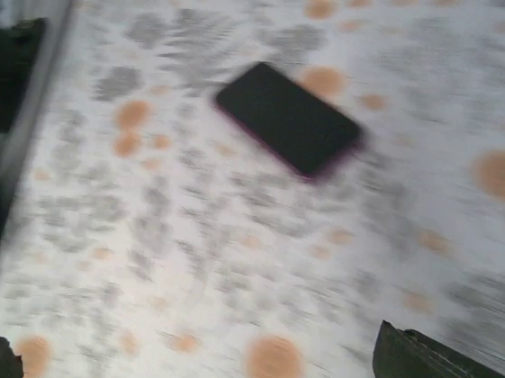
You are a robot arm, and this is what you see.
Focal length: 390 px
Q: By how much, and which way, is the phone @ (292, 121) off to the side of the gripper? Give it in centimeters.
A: right 7.5 cm
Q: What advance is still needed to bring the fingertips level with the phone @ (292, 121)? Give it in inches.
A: 11.0 in
